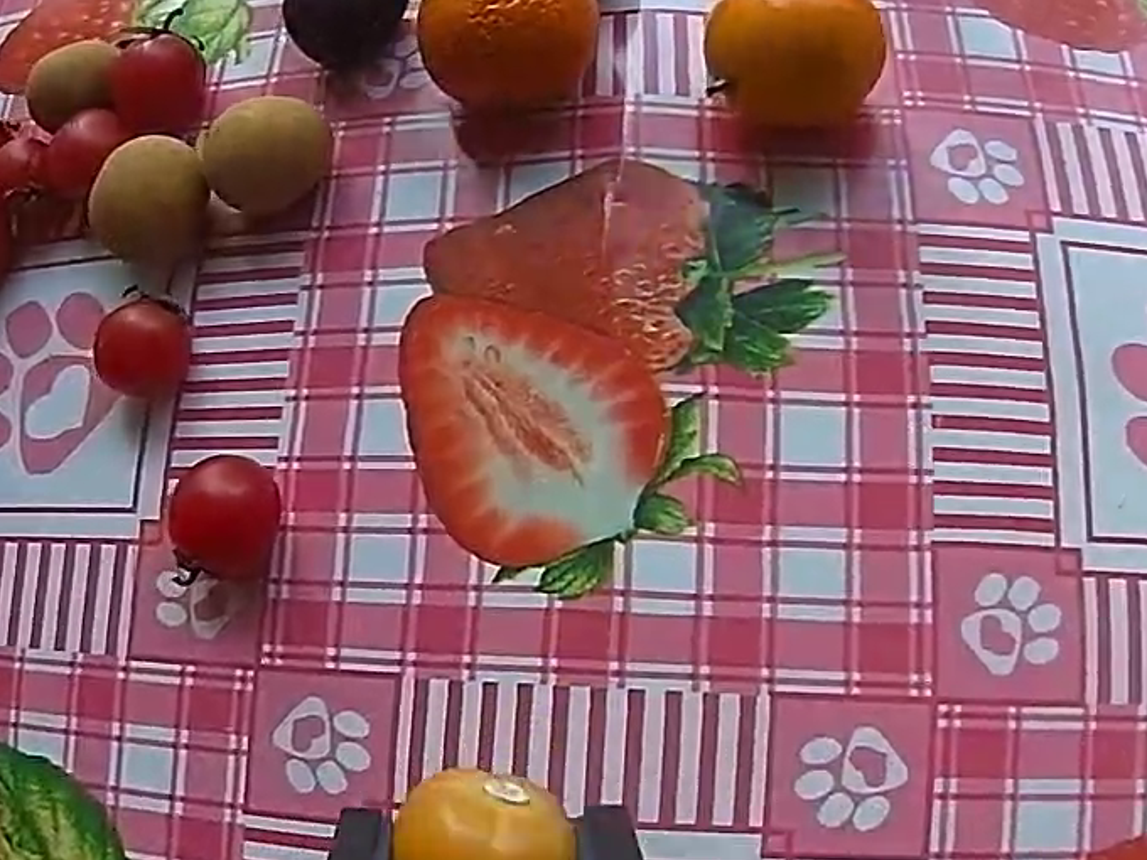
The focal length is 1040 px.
Find the distance between the yellow cherry tomato at (479, 842) and the camera. Give it in centimetres. Digits only.
Answer: 11.2
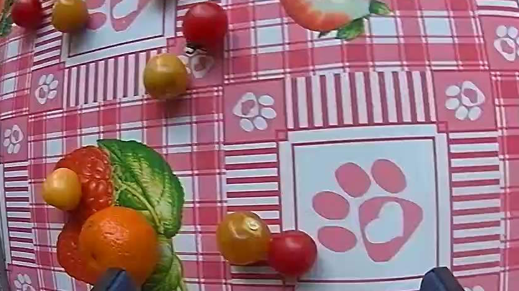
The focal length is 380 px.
Find the distance between the yellow cherry tomato at (242, 233) and the camera. Give it in centimetres. Digits only.
Answer: 15.7
